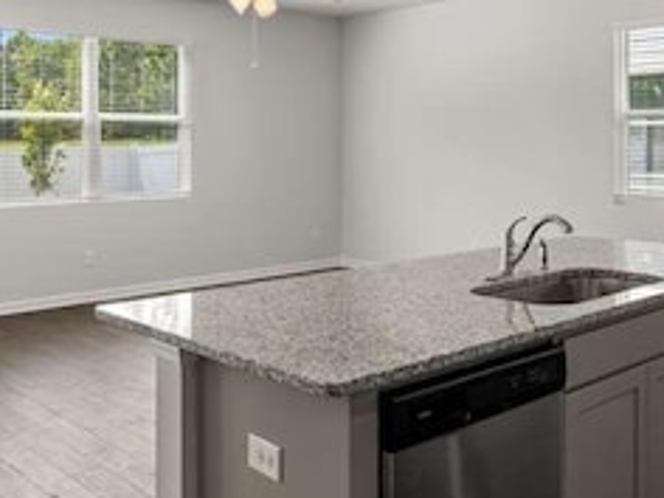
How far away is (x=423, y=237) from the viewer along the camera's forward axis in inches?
318

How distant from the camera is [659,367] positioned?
254cm

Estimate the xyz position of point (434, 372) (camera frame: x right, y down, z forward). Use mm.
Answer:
(238, 268, 1874)

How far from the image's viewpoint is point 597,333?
7.56ft

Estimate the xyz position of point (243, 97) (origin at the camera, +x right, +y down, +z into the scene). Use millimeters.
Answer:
(-818, -1495, 8095)

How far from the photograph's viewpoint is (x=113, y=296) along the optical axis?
761 centimetres

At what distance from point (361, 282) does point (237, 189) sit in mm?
5561

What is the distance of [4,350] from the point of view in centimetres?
583

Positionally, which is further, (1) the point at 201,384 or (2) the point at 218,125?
(2) the point at 218,125

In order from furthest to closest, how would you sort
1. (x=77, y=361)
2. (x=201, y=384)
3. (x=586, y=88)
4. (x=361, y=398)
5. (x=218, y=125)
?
1. (x=218, y=125)
2. (x=586, y=88)
3. (x=77, y=361)
4. (x=201, y=384)
5. (x=361, y=398)

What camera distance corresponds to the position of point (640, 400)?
8.14 ft

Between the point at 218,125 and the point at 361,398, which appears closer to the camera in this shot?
the point at 361,398

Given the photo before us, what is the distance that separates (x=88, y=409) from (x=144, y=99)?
3697 mm

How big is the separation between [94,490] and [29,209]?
3.92 m

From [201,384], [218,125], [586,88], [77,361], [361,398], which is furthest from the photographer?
[218,125]

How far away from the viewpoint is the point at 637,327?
2.44 meters

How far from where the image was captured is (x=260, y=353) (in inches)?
75.8

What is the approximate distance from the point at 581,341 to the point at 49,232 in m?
5.69

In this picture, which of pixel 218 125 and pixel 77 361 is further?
pixel 218 125

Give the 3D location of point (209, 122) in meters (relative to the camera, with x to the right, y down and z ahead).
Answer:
(-1.10, -1.21, 7.90)

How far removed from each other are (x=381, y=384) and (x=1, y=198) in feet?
19.1

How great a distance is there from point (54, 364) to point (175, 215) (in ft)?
8.48

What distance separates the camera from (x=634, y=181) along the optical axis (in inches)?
245
